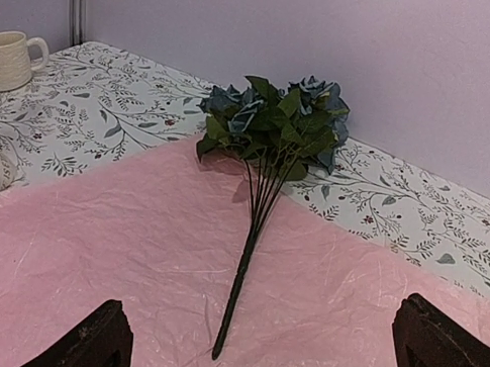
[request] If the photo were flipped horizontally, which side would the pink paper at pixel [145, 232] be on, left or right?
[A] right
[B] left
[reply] [A]
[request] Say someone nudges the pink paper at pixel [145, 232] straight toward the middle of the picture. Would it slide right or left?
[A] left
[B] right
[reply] [B]
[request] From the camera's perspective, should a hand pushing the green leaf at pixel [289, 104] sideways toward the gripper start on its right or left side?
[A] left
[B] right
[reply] [B]
